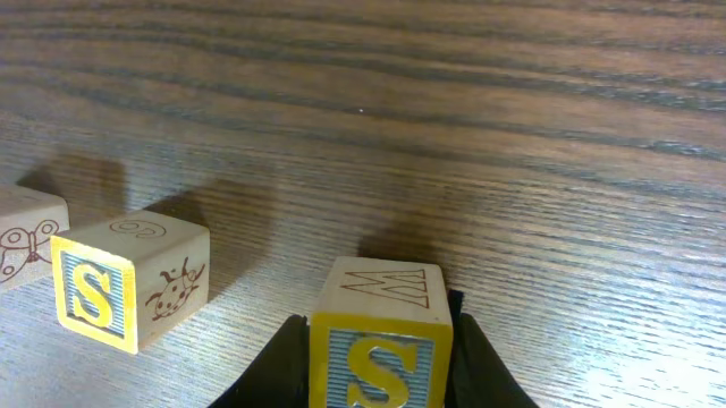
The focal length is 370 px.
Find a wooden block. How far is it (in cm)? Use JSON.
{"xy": [381, 330], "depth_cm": 7.5}
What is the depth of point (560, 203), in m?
0.092
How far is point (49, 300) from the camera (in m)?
0.160
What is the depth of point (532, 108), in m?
0.089
